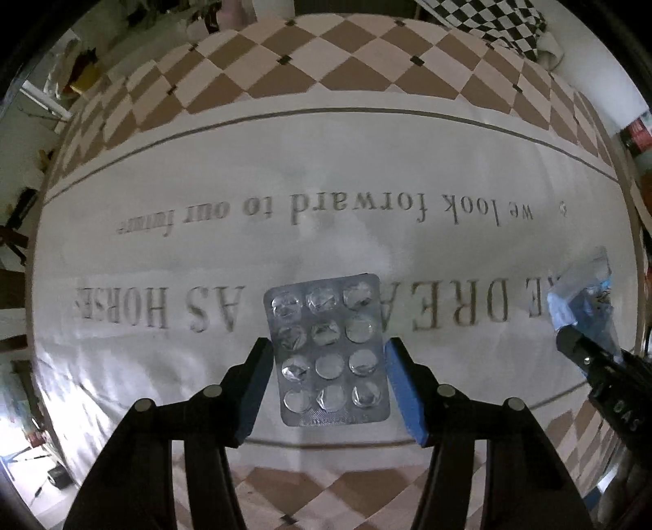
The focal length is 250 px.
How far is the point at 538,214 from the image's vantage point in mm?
147

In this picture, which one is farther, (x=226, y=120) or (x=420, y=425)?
(x=226, y=120)

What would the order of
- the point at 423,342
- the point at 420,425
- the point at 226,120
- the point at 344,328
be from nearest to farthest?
1. the point at 420,425
2. the point at 344,328
3. the point at 423,342
4. the point at 226,120

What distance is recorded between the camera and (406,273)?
0.145m

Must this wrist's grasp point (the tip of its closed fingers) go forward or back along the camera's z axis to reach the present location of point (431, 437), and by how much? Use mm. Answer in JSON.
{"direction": "back", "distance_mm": 74}

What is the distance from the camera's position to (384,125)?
0.519 ft

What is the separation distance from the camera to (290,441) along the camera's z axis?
135 millimetres

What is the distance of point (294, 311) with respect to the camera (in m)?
0.125

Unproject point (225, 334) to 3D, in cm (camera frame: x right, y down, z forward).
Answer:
(-6.5, 3.5, 14.5)

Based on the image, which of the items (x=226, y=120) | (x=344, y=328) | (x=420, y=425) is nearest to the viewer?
(x=420, y=425)

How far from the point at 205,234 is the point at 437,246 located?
0.152 metres

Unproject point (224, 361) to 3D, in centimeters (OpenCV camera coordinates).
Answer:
(-6.7, 5.2, 14.3)

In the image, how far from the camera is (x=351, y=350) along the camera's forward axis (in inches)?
4.53

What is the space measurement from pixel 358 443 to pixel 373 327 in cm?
8.1

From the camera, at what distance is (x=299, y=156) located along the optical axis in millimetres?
157

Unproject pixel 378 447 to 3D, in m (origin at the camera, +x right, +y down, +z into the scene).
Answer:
(0.031, 0.108, 0.132)

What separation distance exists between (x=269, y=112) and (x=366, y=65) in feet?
0.349

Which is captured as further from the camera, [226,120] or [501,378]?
[226,120]

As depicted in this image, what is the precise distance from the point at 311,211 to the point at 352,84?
12.7 centimetres

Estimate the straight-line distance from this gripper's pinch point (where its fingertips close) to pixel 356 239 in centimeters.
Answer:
6.3

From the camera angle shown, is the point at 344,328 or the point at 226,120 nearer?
the point at 344,328

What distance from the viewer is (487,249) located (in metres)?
0.145

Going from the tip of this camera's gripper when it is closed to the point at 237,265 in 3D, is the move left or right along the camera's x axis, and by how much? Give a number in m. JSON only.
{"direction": "left", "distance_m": 0.057}

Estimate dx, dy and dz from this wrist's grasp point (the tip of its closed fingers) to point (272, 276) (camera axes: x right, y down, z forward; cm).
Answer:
(-3.4, -3.6, 1.7)

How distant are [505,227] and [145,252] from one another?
0.269 m

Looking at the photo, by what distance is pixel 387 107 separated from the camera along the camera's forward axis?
160mm

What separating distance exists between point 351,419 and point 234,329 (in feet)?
0.285
